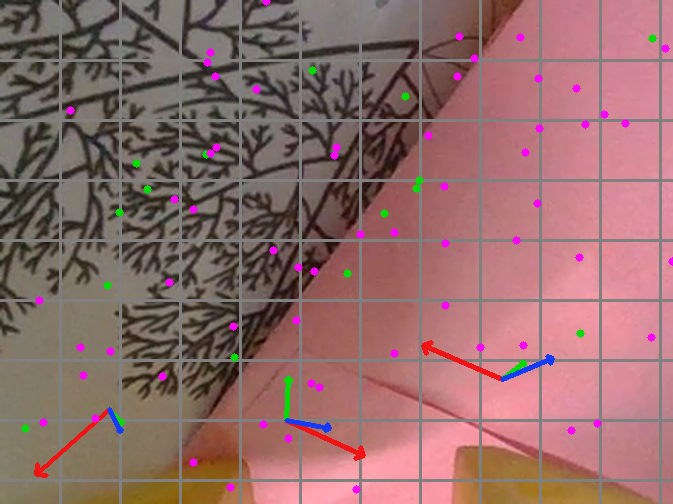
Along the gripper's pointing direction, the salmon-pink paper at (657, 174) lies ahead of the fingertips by 2.5 cm.
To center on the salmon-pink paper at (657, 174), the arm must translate right.
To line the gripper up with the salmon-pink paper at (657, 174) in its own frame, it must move 2.9 cm up.
